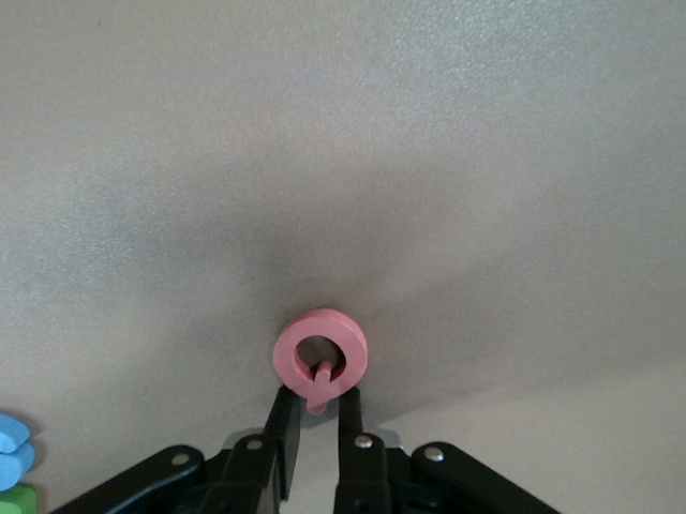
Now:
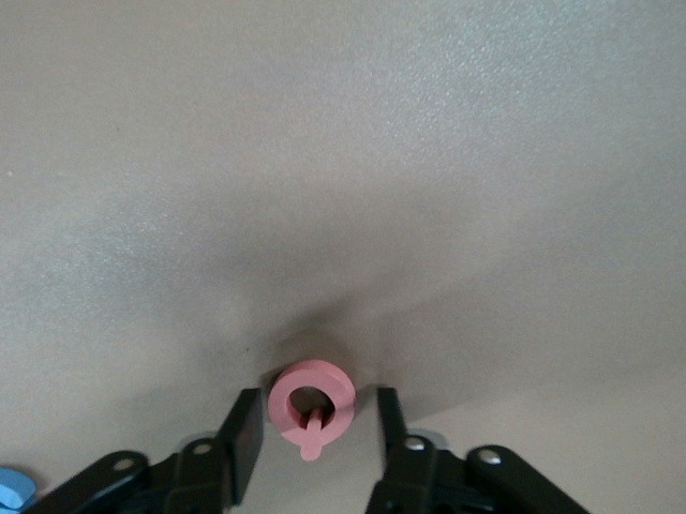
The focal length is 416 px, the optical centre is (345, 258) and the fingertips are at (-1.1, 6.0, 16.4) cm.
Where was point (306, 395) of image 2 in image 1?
[316, 345]
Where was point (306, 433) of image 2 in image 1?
[313, 385]
